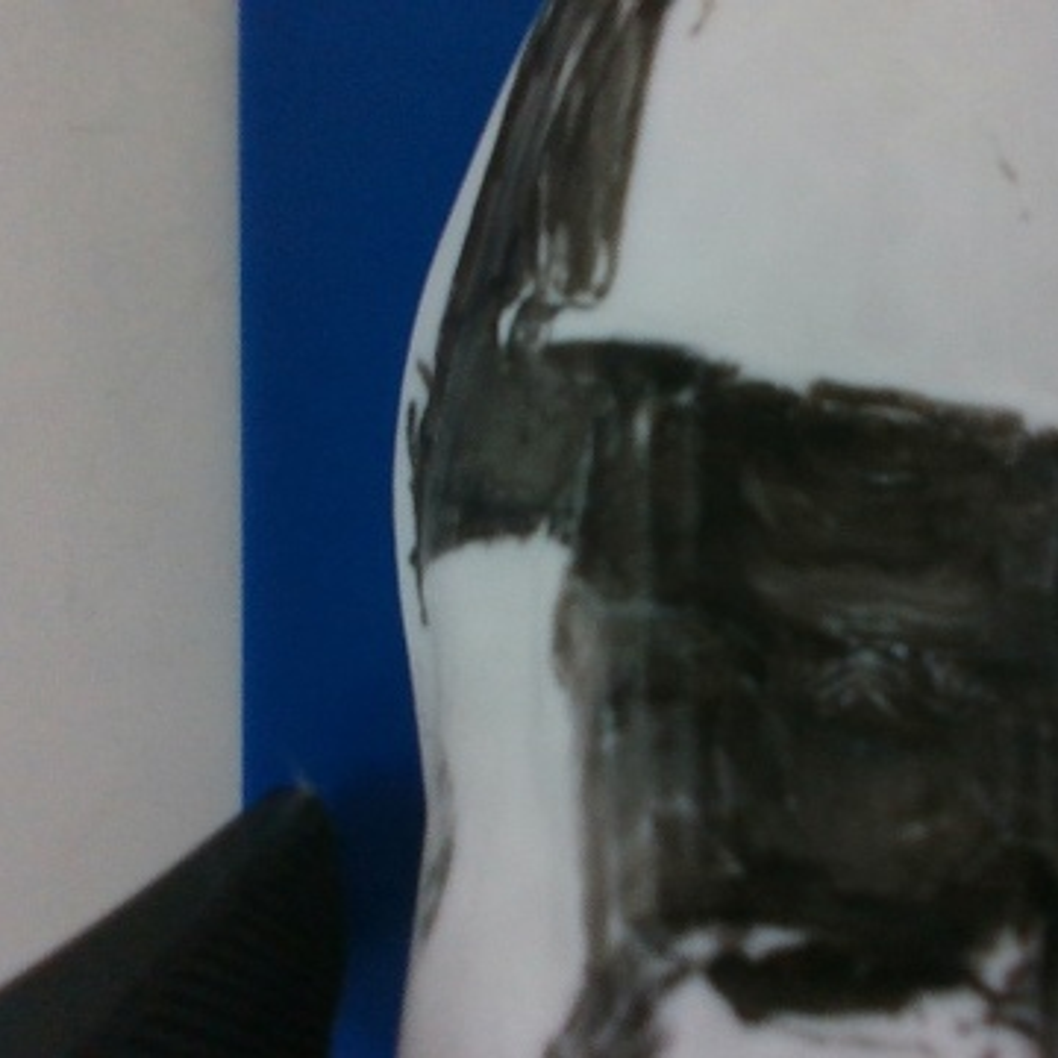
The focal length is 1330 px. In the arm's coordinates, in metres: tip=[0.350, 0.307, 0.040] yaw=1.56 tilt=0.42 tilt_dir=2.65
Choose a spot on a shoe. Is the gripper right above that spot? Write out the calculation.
Shoe: at (800, 442)
Spot straight below the gripper: (727, 880)
Error right in the image ≈ -0.004 m
Error up in the image ≈ 0.036 m
Image right, in the arm's axes = (cos(yaw), sin(yaw)) = (cos(1.56), sin(1.56)) = (0.011, 1.000)
Image up, in the arm's axes = (-sin(yaw), cos(yaw)) = (-1.000, 0.011)
Move = error right × image right + error up × image up = -0.004 × (0.011, 1.000) + 0.036 × (-1.000, 0.011) = (-0.036, -0.004) m
Goal = tip + move = (0.350, 0.307) + (-0.036, -0.004) = (0.314, 0.303) m
Length of the move = √((-0.036)² + (-0.004)²) = 0.036 m
Lined up (within 0.02 m)? 0.036 ≥ 0.02, so no
